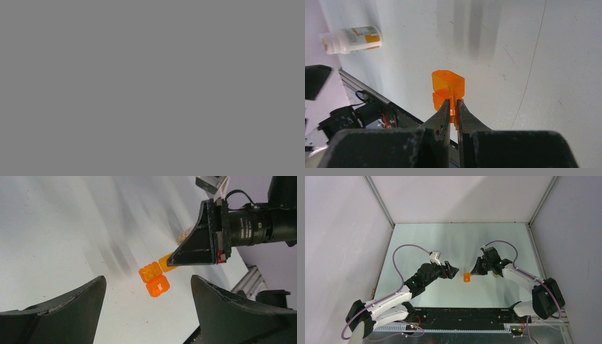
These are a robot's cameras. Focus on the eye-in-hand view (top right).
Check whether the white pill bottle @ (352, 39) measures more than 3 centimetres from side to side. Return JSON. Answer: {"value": true}
